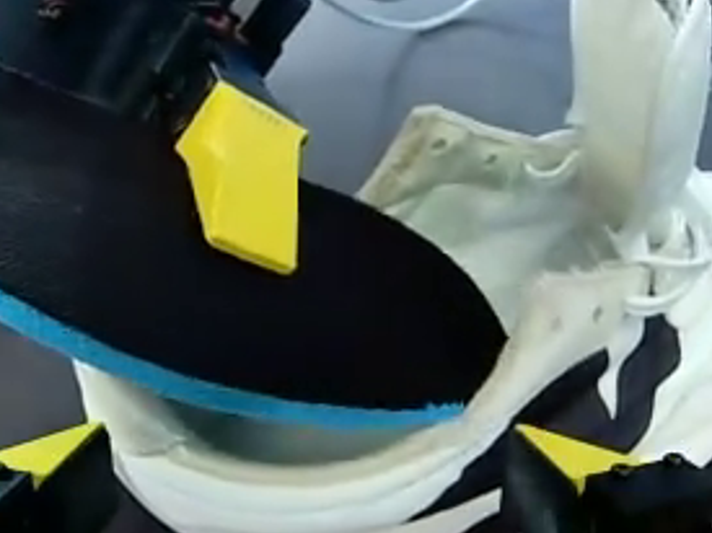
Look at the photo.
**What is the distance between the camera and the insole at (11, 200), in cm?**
7.4 cm

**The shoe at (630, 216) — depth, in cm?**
13.9 cm

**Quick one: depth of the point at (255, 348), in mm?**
91 mm

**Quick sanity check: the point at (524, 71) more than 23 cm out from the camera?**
yes

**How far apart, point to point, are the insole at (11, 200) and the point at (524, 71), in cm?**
42.3 cm

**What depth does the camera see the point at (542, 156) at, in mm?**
160 mm

